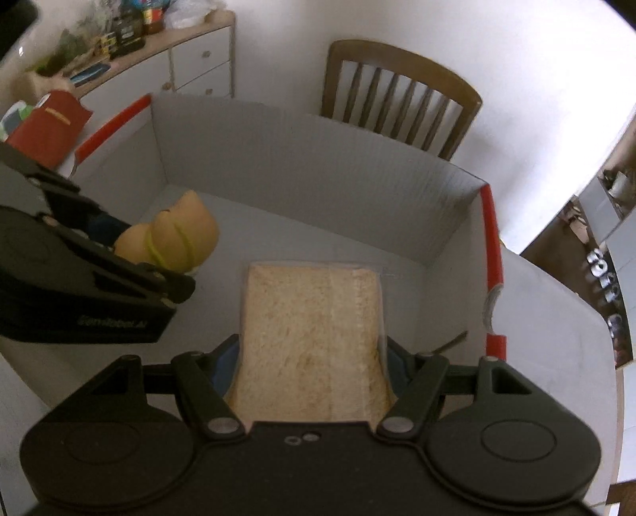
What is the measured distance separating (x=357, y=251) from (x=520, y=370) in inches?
7.69

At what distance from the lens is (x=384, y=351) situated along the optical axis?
11.9cm

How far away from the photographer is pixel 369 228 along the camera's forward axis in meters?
0.24

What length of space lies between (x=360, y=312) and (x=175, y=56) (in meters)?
0.79

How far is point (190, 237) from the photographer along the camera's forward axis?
0.16 metres

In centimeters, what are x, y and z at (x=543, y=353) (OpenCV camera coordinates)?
(23.9, 8.3, 22.7)

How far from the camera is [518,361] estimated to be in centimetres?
22.0

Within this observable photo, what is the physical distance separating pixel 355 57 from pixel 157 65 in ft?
1.72

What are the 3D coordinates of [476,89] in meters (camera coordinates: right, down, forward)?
(0.474, -0.528, 0.637)

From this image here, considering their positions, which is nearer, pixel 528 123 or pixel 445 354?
pixel 445 354

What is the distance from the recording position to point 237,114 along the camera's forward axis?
0.19m

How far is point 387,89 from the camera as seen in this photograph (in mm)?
738

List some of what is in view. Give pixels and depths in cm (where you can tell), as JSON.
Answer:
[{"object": "toy", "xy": [175, 238], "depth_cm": 15.5}, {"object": "red packet", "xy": [51, 123]}, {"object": "box", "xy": [318, 168], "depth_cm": 21.1}]

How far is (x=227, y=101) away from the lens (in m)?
0.18

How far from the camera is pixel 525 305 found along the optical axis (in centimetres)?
25.5

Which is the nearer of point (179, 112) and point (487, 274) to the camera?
point (487, 274)

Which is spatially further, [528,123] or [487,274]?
[528,123]

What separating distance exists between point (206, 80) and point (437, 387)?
961mm
